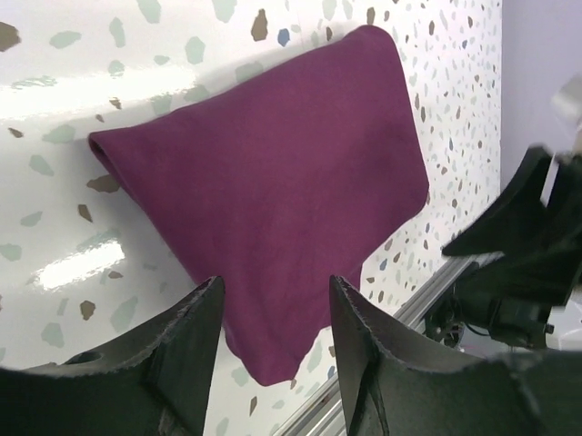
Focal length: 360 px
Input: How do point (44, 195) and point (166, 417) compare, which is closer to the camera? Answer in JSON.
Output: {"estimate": "point (166, 417)"}
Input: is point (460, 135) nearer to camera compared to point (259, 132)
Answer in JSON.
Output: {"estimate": false}
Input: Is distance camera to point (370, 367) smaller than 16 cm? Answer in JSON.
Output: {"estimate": true}
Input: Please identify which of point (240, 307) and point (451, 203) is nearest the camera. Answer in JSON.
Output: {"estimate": "point (240, 307)"}
